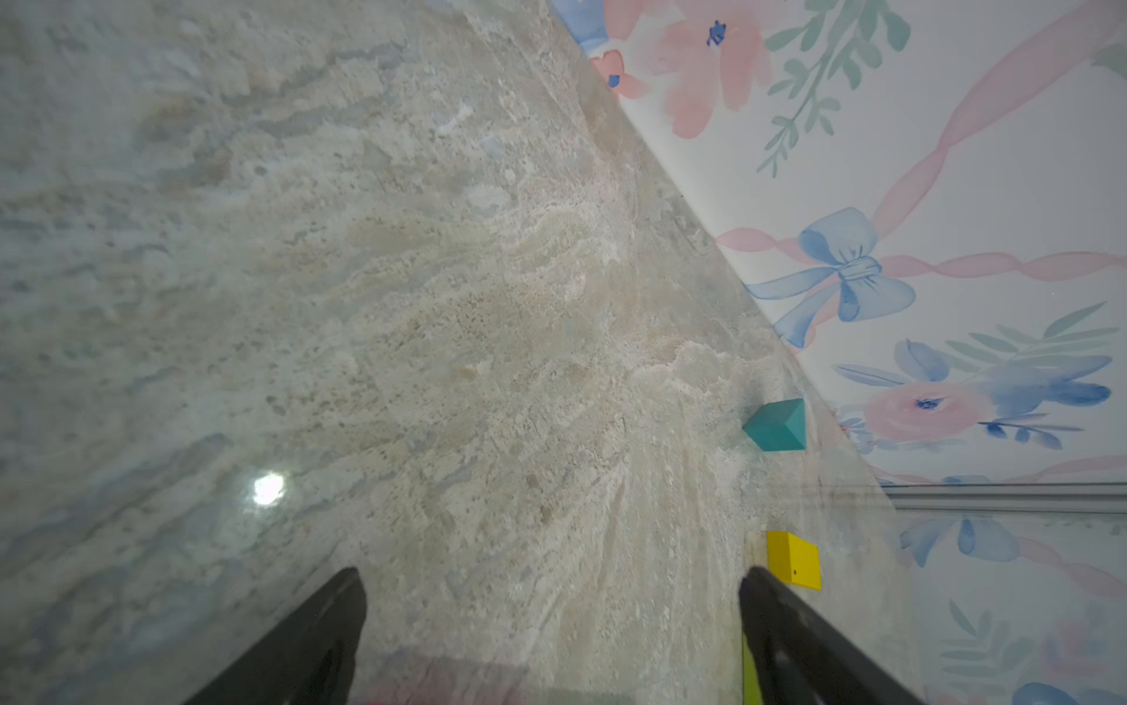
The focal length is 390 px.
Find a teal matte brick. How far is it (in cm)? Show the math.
Location: (776, 427)
Endpoints: (743, 426), (804, 424)
Apparent span = sqrt((804 - 743)^2 + (426 - 424)^2) = 61 px
Actual span ≈ 4.3 cm
Distance from the camera = focal length * actual span / apparent span = 390 * 4.3 / 61 = 27.5 cm
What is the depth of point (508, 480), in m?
0.14
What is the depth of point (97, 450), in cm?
8.0
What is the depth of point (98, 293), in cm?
8.4
